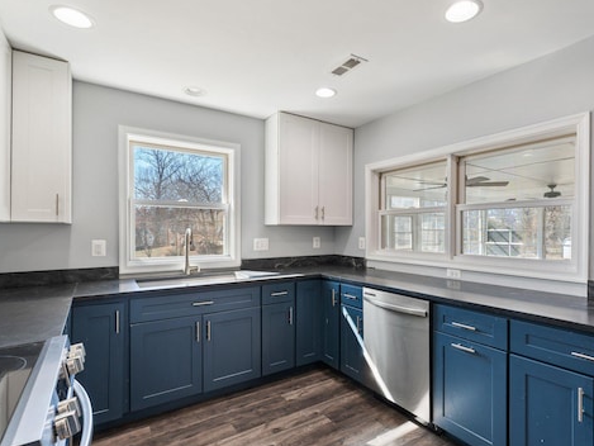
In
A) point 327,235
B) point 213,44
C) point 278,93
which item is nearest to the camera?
point 213,44

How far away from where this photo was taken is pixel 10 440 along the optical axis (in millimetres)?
691

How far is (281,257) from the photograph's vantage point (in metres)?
3.55

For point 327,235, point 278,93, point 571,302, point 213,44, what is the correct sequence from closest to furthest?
point 571,302 < point 213,44 < point 278,93 < point 327,235

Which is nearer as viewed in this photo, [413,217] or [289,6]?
[289,6]

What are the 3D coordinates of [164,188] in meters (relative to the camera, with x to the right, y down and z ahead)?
(-1.14, -0.31, 3.08)

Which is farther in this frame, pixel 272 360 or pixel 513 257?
pixel 272 360

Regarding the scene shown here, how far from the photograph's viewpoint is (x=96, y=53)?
2.27 m

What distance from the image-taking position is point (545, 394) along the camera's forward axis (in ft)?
4.81

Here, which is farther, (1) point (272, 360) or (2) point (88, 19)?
(1) point (272, 360)

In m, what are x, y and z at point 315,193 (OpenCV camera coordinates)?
(0.21, -0.31, 3.42)

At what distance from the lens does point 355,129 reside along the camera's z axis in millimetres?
3636

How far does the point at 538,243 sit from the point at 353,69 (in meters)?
1.75

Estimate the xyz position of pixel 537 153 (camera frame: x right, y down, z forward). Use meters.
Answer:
(1.68, -0.48, 2.15)

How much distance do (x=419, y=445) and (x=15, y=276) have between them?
9.37 ft

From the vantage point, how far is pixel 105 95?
2786mm

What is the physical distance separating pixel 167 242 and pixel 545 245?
2954mm

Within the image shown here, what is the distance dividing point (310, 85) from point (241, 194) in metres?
1.26

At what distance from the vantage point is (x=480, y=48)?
1943mm

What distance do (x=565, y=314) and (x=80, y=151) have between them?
3.29 metres

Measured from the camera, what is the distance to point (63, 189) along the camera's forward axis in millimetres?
2440

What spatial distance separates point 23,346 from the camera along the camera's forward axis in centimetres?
124

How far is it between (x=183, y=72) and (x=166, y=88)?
35 cm
